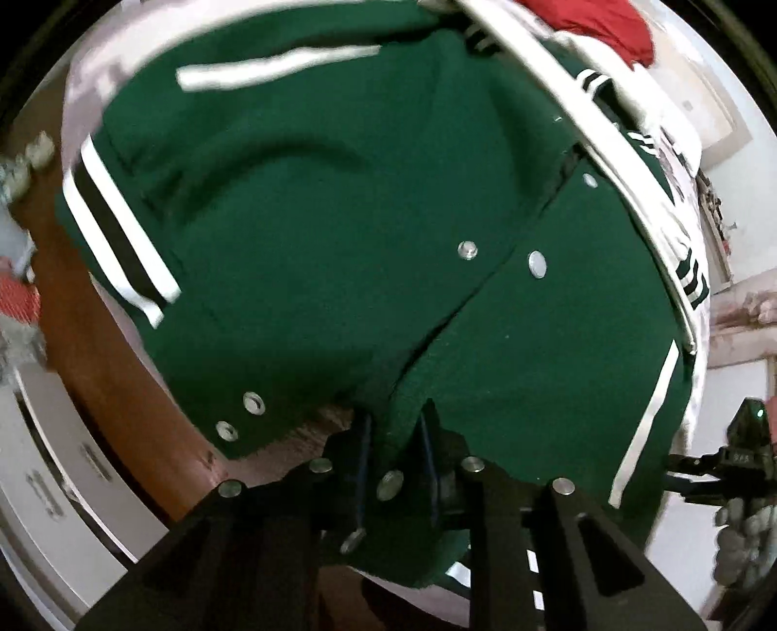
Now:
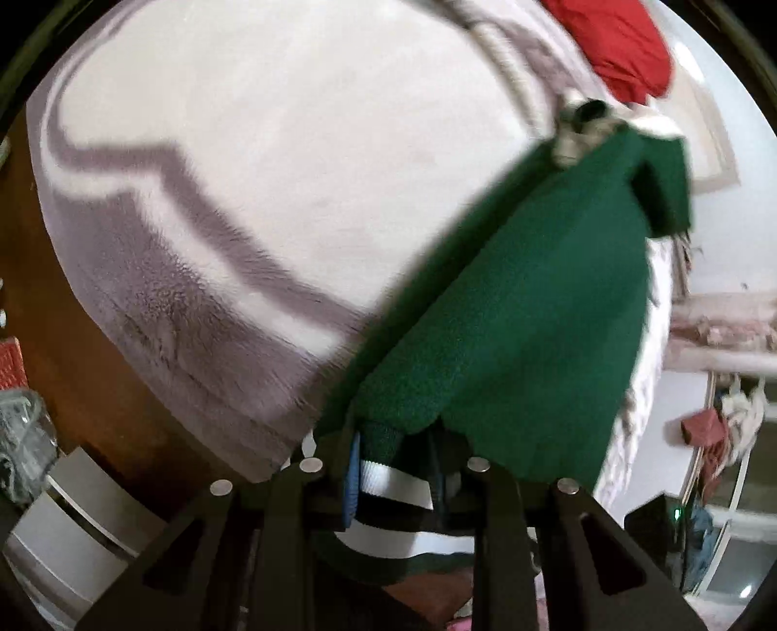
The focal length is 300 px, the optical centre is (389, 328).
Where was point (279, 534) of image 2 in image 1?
on the gripper
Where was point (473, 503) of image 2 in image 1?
on the gripper
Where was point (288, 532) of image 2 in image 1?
on the gripper
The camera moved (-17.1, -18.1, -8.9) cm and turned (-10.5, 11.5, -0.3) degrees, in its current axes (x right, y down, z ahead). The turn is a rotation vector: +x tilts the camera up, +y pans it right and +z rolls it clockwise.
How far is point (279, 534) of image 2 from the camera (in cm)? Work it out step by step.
Match in image 1: it moves with the camera, so can't triangulate
Depth by eye ≈ 5.4 cm
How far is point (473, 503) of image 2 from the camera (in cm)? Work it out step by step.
Match in image 1: it moves with the camera, so can't triangulate
Depth by eye ≈ 6.9 cm
